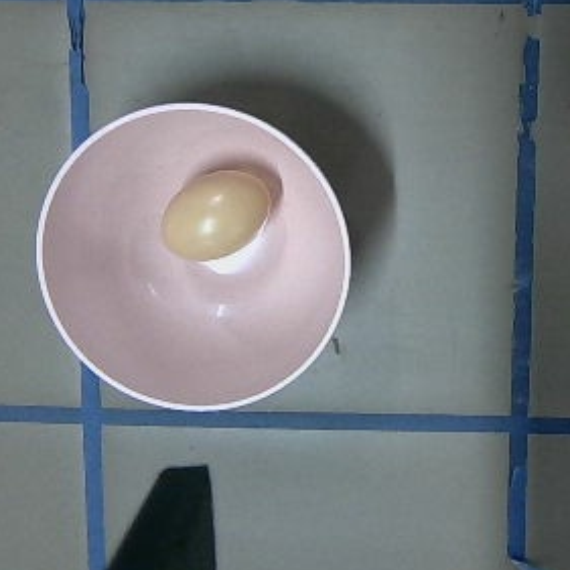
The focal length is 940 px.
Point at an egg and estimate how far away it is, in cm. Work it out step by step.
Location: (218, 216)
Endpoints: (163, 216), (266, 216)
Size in pixels = 266 - 163 = 103 px
Actual size ~ 5.2 cm
Distance from the camera = focal length * actual size / size in pixels = 940 * 5.2 / 103 = 47.5 cm
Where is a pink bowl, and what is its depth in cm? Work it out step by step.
Location: (185, 337)
Endpoints: (37, 256), (349, 256)
Size in pixels = 349 - 37 = 312 px
Actual size ~ 14.8 cm
Distance from the camera = focal length * actual size / size in pixels = 940 * 14.8 / 312 = 44.6 cm
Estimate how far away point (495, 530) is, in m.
0.534
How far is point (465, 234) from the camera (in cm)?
51.0
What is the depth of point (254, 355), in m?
0.469
